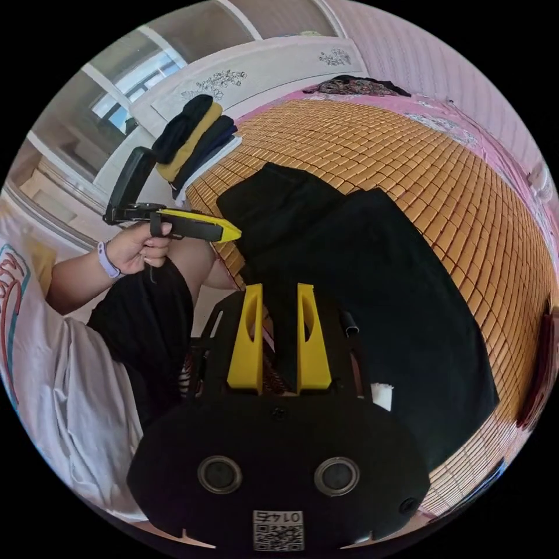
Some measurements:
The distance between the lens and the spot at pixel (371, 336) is 16.8 centimeters.
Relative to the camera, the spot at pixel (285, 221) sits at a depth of 24.7 centimeters.
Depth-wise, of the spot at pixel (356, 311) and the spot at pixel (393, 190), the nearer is the spot at pixel (356, 311).
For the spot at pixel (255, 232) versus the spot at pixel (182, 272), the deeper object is the spot at pixel (182, 272).
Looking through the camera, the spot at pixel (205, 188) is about 41.4 centimeters away.
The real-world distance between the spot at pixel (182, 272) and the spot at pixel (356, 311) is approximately 32.7 centimeters.
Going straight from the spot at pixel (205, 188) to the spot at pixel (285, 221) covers 34.8 centimeters.
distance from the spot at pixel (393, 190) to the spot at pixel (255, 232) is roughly 26.2 centimeters
